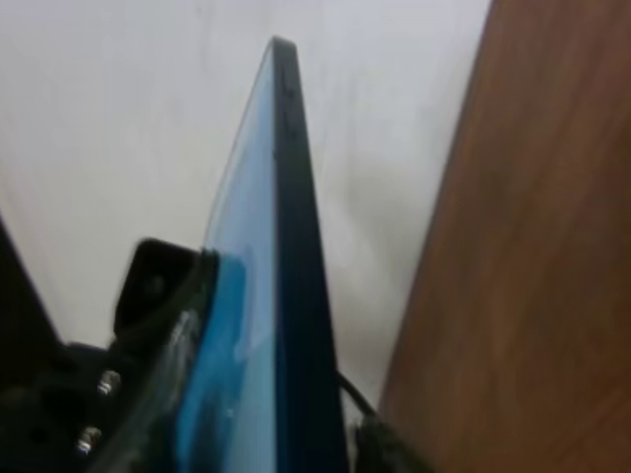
The depth of the surface at <515, 415> exceeds that of the surface at <103, 54> by 8.3 cm.
The picture puts the surface at <120, 253> at a depth of 46.4 cm.
The surface at <628, 420> has a depth from the camera of 30.9 cm.
The direct distance between the surface at <120, 253> and the surface at <417, 222> works out to 28.6 cm.
Between the surface at <214, 5> and the surface at <417, 222>, the lens is nearest to the surface at <214, 5>.
The surface at <28, 130> appears at a camera distance of 36.3 cm.
The 3D distance between the surface at <214, 5> and the surface at <628, 420> comes to 35.2 cm.
